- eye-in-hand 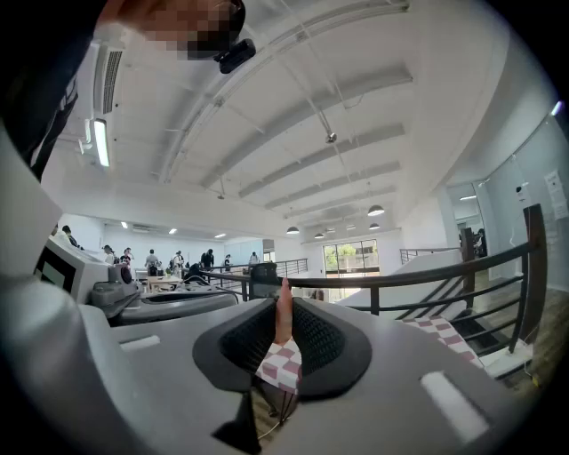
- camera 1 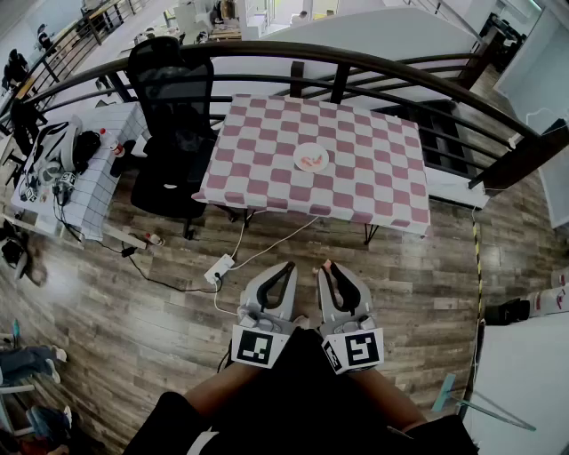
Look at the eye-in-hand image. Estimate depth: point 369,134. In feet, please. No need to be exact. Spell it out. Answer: Eight feet.
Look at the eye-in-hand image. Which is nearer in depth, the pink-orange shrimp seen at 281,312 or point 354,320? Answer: Point 354,320.
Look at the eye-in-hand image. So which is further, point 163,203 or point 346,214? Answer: Point 346,214.
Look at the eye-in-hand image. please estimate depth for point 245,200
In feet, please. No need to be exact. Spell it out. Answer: Sixteen feet.
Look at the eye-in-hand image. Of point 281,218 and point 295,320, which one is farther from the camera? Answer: Point 281,218.
